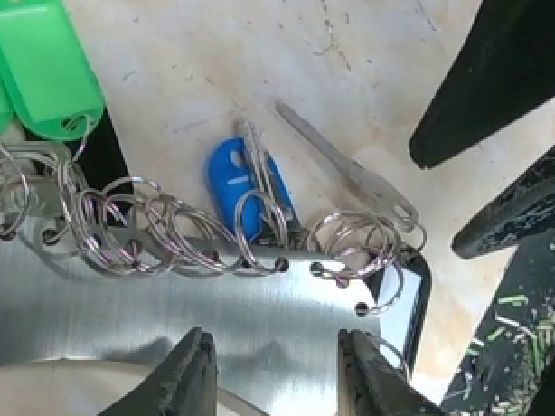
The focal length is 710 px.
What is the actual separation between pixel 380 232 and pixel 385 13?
0.077 meters

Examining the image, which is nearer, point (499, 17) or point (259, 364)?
point (499, 17)

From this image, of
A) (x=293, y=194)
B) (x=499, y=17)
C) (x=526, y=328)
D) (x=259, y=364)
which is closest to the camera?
(x=499, y=17)

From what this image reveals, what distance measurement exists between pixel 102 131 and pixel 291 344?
0.075m

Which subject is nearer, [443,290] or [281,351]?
[281,351]

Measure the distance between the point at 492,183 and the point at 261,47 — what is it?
9.1 centimetres

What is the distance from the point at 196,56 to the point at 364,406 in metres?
0.133

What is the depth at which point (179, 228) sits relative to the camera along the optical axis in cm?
19.0

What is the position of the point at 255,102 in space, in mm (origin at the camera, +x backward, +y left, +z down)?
(-210, 6, -31)

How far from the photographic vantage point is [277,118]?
212 millimetres

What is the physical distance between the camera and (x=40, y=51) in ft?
0.585

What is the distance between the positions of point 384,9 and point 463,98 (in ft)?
0.240

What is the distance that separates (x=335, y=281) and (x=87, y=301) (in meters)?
0.067

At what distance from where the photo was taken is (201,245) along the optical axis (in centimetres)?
18.6

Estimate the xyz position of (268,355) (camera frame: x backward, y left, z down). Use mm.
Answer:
(-186, 2, 39)

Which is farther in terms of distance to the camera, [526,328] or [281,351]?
[526,328]

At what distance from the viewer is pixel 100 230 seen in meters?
0.175

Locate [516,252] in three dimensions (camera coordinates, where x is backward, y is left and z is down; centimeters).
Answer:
(-25.9, -8.8, 1.6)

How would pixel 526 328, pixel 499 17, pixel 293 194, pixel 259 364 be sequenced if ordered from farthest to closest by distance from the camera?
pixel 526 328
pixel 293 194
pixel 259 364
pixel 499 17

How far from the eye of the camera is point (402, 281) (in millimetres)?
210

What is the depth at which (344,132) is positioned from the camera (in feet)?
0.724

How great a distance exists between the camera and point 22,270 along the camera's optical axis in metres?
0.169

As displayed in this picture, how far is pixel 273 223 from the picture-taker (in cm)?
19.4
